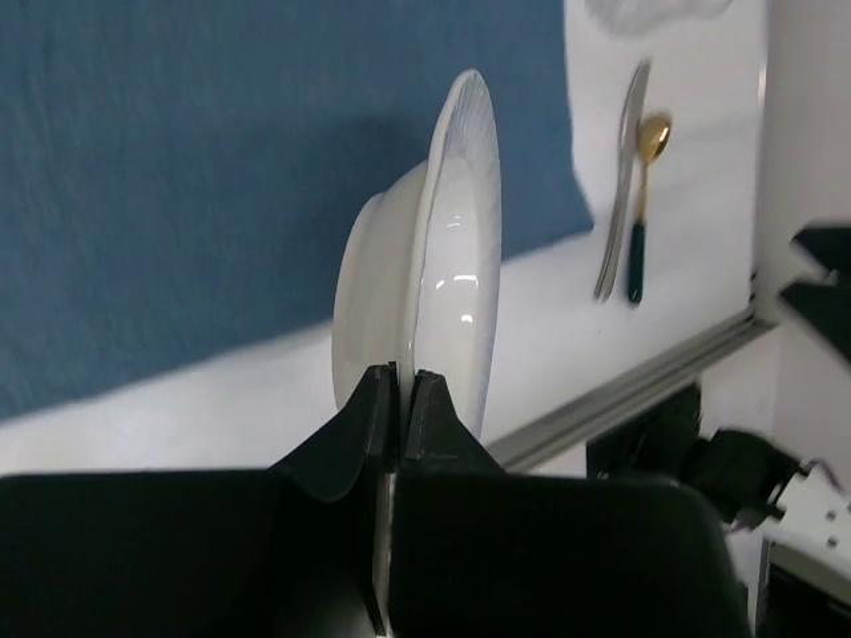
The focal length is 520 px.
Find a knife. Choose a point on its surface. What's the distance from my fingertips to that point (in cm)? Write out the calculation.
Where the fingertips would meet: at (404, 382), depth ≈ 14.9 cm
Knife: at (628, 145), depth ≈ 48.7 cm
Ahead = object depth - fingertip depth = 48.7 - 14.9 = 33.8 cm
Right of the fingertips ≈ 19.6 cm
Down from the fingertips ≈ -18.4 cm
Straight-line distance = √(ahead² + right² + down²) = √(33.8² + 19.6² + (-18.4)²) = 43.2 cm
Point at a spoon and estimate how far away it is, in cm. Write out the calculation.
Location: (654, 132)
Opposite edges: (627, 288), (657, 115)
Span in the image = √((657 - 627)² + (288 - 115)²) = 176 px
Actual span ≈ 16.5 cm
Distance = focal length × actual span / span in the image = 520 × 16.5 / 176 = 48.8 cm
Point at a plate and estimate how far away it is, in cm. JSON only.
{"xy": [418, 285], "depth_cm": 14.0}
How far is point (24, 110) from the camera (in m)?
0.251
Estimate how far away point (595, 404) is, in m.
0.544
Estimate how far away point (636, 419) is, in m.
0.573
